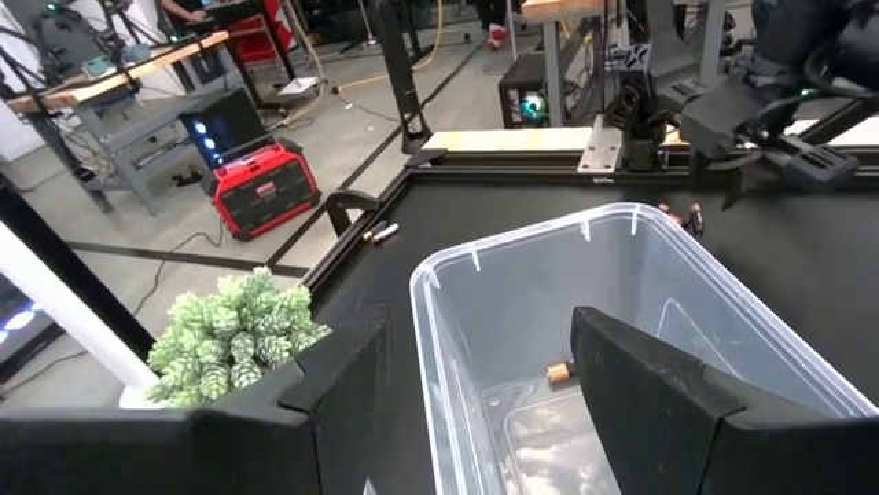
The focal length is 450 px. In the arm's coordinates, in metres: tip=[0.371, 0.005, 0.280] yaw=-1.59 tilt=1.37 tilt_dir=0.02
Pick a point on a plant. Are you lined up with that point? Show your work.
Plant: pixel (239, 330)
Going straight down, the gripper lands: below the picture
Offset right in the picture ~ -0.212 m
Offset up in the picture ~ 0.198 m
Picture right, in the arm's axes = (cos(yaw), sin(yaw)) = (cos(-1.59), sin(-1.59)) = (-0.019, -1.000)
Picture up, in the arm's axes = (-sin(yaw), cos(yaw)) = (1.000, -0.019)
Move = offset right * picture right + offset up * picture up = -0.212 * (-0.019, -1.000) + 0.198 * (1.000, -0.019) = (0.202, 0.208) m
Target = tip + move = (0.371, 0.005) + (0.202, 0.208) = (0.573, 0.213) m
Length of the move = sqrt(0.202**2 + 0.208**2) = 0.290 m
Lined up (within 0.02 m)? 0.290 >= 0.02, so no
